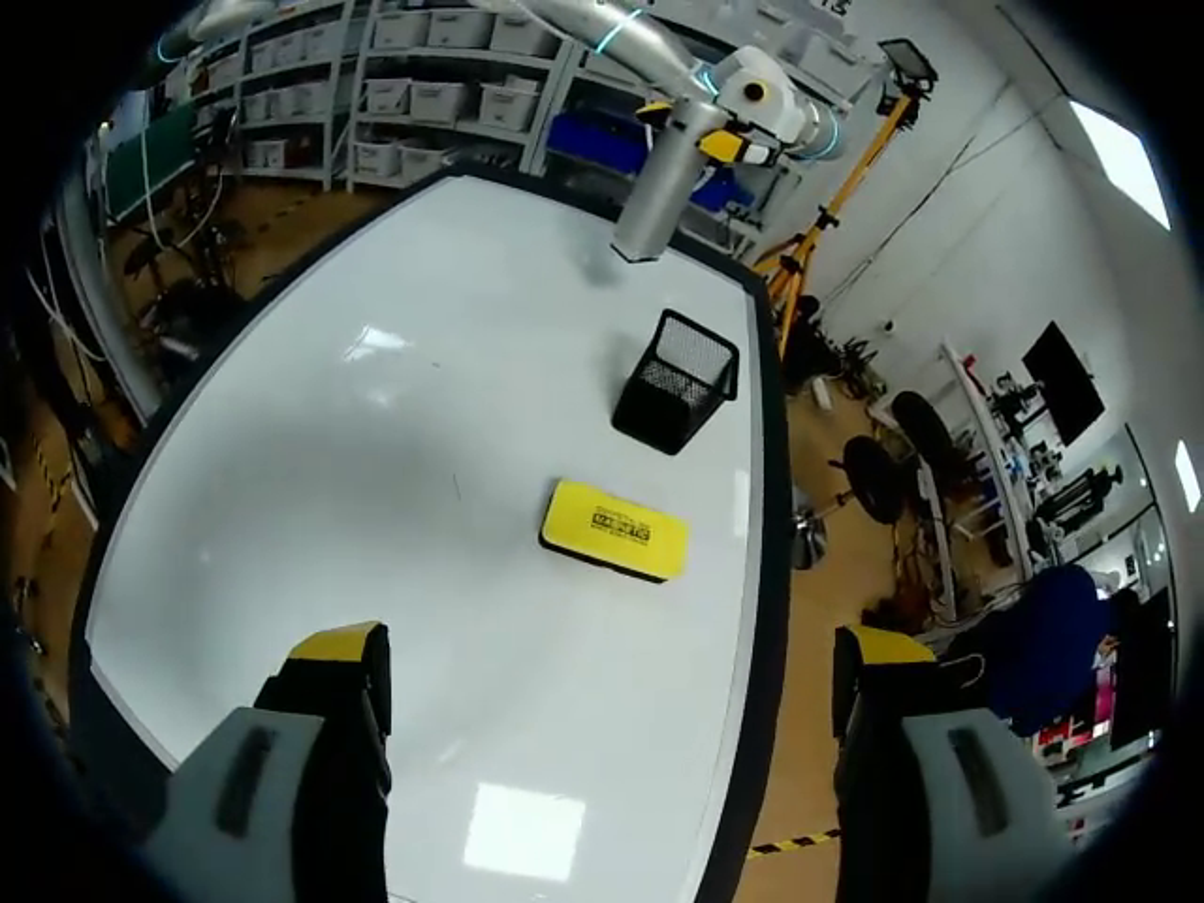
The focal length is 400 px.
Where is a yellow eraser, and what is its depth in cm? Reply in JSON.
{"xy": [608, 531], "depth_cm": 28.8}
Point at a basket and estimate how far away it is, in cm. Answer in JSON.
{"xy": [683, 377], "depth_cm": 29.5}
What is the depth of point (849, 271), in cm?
201.9
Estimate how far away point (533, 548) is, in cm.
28.7
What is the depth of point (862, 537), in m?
1.639
